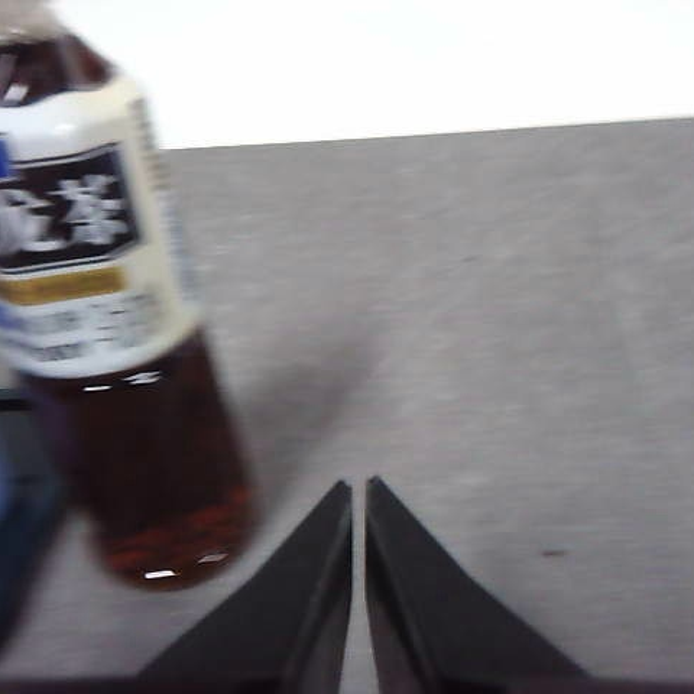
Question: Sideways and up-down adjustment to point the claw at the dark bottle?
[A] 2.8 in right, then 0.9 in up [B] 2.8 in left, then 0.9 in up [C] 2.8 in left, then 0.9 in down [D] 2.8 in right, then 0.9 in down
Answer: B

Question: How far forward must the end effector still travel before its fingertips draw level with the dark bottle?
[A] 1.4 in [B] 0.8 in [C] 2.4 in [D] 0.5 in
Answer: C

